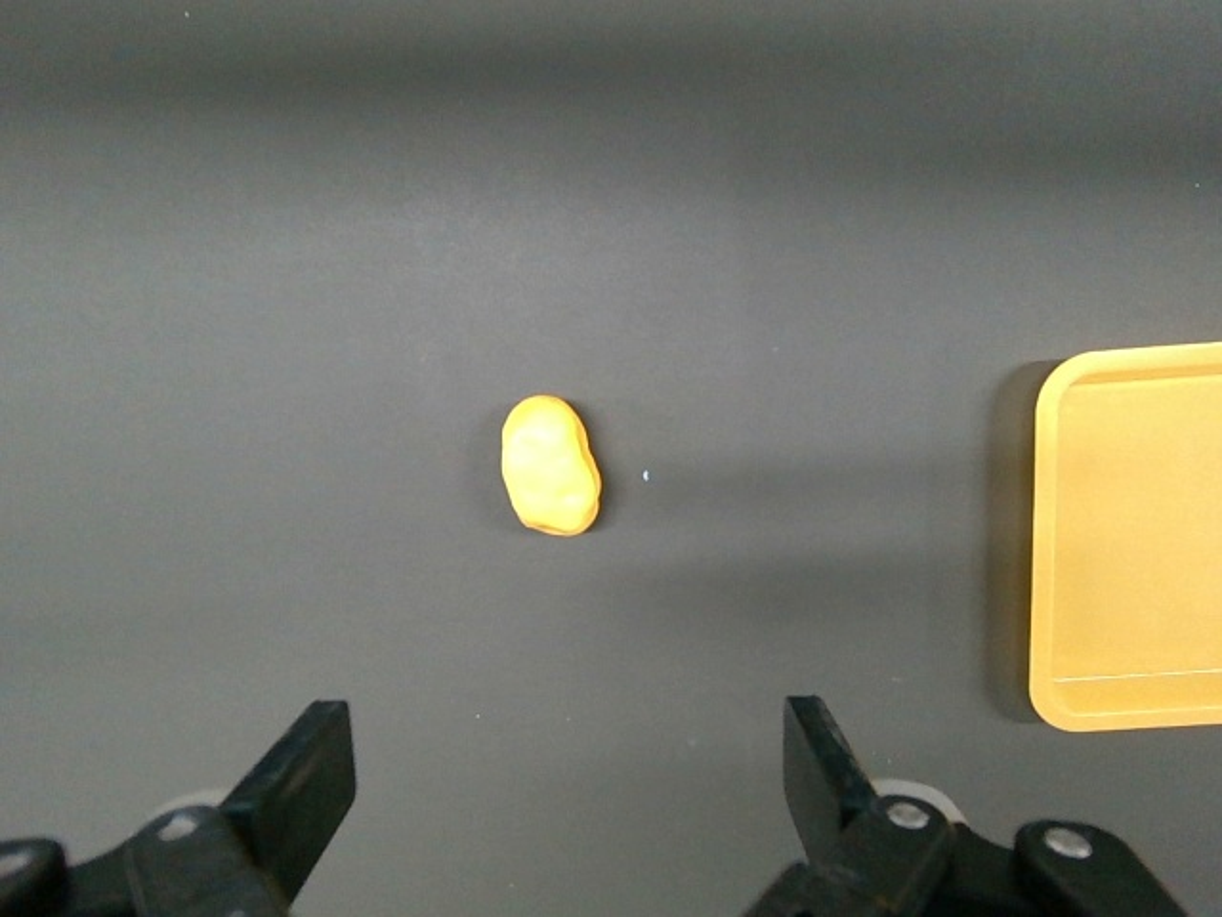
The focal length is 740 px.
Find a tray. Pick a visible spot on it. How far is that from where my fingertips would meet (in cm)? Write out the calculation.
Where the fingertips would meet: pixel (570, 746), depth: about 16.4 cm
Tray: pixel (1127, 526), depth: about 50.9 cm
Ahead = object depth - fingertip depth = 50.9 - 16.4 = 34.5 cm
Right of the fingertips: about 36.5 cm
Down from the fingertips: about -2.1 cm
Distance = sqrt(ahead^2 + right^2 + down^2) = sqrt(34.5^2 + 36.5^2 + (-2.1)^2) = 50.3 cm
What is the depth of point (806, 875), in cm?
8.7
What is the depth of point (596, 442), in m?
0.514
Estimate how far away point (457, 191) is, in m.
0.487
